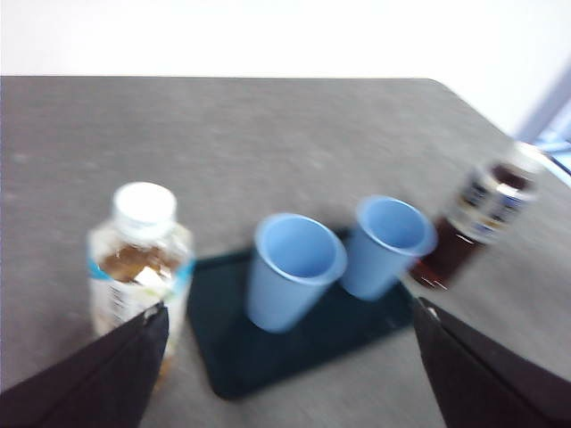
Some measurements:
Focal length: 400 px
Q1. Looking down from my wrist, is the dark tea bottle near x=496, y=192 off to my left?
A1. no

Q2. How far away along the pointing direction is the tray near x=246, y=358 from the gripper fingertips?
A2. approximately 8.6 in

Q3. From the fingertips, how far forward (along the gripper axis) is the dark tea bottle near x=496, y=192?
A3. approximately 11.8 in

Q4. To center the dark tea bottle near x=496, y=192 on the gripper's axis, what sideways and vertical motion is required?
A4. 8.3 in to the right, then 2.2 in down

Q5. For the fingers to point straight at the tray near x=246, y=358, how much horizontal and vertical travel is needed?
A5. 1.8 in to the left, then 8.0 in down

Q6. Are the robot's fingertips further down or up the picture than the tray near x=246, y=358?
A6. up

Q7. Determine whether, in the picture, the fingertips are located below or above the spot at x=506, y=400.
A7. above

